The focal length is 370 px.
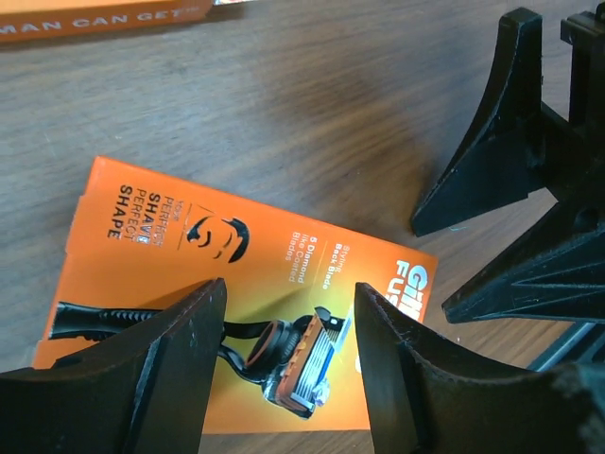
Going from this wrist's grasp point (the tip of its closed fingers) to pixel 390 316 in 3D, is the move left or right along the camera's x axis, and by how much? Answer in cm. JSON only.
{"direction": "right", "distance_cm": 3.2}

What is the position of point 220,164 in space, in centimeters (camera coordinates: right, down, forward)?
(-4.1, -3.0, 17.0)

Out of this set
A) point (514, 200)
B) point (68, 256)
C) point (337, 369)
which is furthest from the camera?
point (514, 200)

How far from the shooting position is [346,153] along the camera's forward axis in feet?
0.667

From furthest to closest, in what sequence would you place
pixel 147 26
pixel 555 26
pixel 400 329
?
pixel 555 26, pixel 147 26, pixel 400 329

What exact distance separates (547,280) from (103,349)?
163mm

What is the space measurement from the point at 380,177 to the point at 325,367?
11.0cm

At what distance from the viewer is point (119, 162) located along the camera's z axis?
0.420 ft

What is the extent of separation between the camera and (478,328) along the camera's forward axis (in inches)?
10.83

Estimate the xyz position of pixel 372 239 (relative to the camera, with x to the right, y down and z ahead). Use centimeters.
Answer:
(3.2, 0.5, 18.6)

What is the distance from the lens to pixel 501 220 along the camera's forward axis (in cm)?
27.8

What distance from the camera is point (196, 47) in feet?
0.526

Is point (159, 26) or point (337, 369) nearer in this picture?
point (159, 26)

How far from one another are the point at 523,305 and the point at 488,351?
137 millimetres

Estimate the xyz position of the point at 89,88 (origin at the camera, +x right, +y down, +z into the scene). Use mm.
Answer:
(-86, -55, 142)

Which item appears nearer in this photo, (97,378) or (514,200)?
(97,378)

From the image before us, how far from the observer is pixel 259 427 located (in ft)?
0.538

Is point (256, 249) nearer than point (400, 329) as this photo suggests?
No

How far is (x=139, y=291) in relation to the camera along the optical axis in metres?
0.135

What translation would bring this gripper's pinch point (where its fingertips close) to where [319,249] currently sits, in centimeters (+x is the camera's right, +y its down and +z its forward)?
(1.3, -1.6, 2.4)

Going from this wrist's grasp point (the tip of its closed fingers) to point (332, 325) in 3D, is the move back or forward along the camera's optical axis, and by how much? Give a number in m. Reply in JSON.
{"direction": "forward", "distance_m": 0.033}

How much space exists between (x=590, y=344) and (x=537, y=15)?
13.63 inches

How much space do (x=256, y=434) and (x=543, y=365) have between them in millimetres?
274

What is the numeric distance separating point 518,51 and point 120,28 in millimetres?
169

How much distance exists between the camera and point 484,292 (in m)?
0.163

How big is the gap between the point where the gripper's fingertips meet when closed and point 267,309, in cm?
2.1

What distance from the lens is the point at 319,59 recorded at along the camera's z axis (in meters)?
0.191
